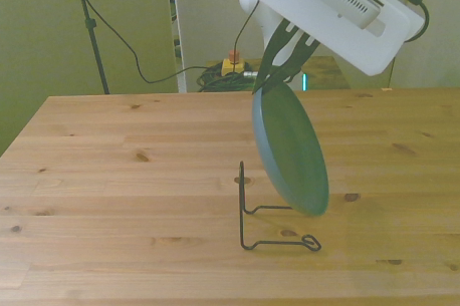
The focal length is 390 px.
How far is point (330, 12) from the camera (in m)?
0.420
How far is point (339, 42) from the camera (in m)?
0.431
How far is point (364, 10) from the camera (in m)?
0.415
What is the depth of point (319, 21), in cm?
42.6
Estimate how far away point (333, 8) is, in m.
0.418
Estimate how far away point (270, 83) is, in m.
0.475
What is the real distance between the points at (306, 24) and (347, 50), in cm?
5.3
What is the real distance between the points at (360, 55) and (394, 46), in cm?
3.6
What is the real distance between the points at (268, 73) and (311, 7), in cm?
9.1
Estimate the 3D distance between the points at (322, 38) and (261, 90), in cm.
9.5
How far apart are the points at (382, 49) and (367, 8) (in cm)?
4.8
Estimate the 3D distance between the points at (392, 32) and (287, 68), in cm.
11.8
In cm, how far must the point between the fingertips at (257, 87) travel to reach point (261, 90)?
1.3
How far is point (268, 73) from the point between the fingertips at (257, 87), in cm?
2.9
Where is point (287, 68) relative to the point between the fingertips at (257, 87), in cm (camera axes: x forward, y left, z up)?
-2.9, -3.3, 2.0
